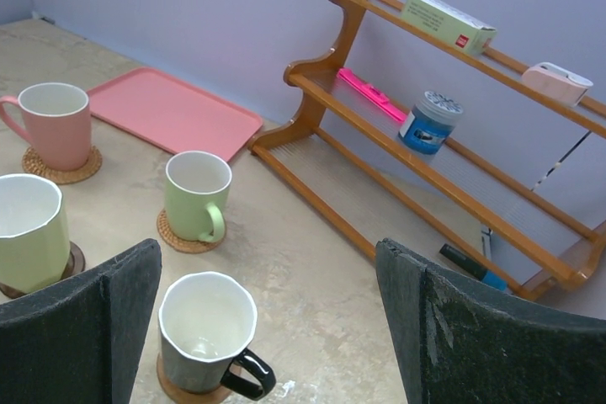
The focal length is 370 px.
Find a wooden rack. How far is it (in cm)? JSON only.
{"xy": [476, 185], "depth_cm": 50.7}
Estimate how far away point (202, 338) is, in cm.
40.0
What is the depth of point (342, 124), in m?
0.754
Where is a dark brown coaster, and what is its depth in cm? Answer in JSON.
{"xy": [75, 263], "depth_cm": 43.6}
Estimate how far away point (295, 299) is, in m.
0.483
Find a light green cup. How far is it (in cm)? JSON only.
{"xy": [11, 215], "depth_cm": 36.9}
